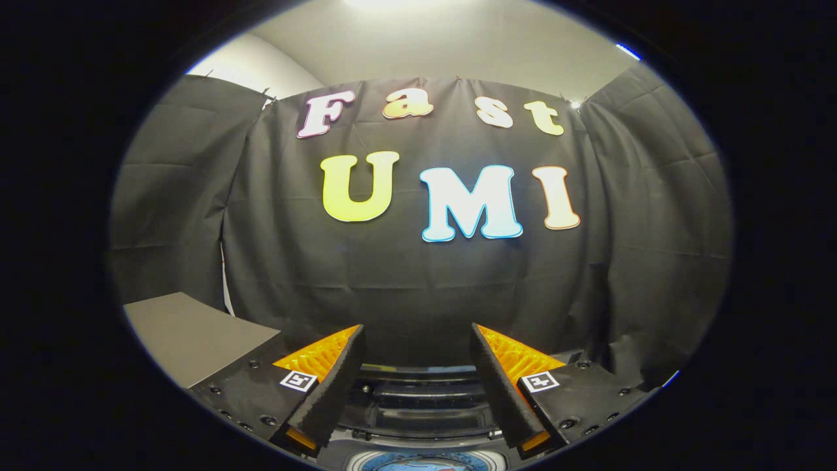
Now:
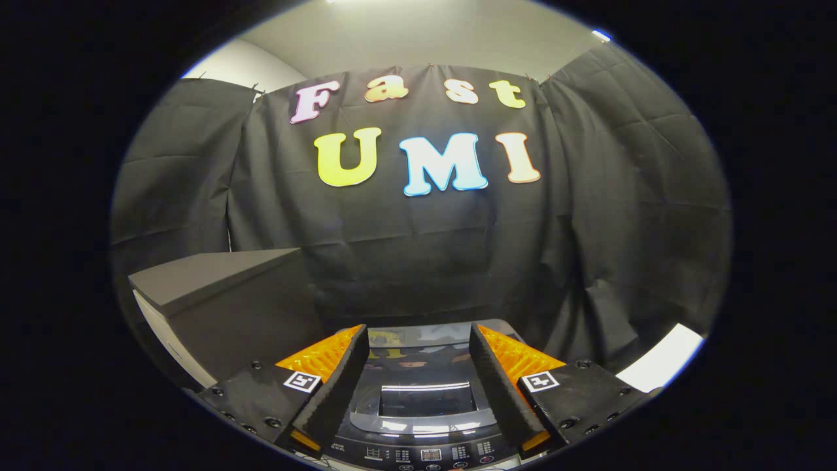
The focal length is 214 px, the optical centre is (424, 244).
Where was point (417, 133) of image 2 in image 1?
[442, 161]
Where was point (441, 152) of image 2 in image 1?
[469, 188]
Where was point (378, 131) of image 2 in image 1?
[395, 156]
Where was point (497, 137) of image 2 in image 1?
[534, 171]
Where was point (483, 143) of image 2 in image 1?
[519, 178]
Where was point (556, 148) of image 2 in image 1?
[595, 185]
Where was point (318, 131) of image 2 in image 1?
[327, 151]
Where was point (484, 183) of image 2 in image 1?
[518, 231]
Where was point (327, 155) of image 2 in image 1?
[335, 181]
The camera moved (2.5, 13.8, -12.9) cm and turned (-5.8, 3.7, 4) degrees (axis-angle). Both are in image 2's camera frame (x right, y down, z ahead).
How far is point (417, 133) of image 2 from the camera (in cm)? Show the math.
In image 1: (442, 161)
Lens distortion: too large to triangulate
Estimated depth ≈ 82.6 cm
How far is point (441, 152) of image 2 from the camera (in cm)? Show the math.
In image 1: (469, 188)
Lens distortion: too large to triangulate
Estimated depth ≈ 83.1 cm
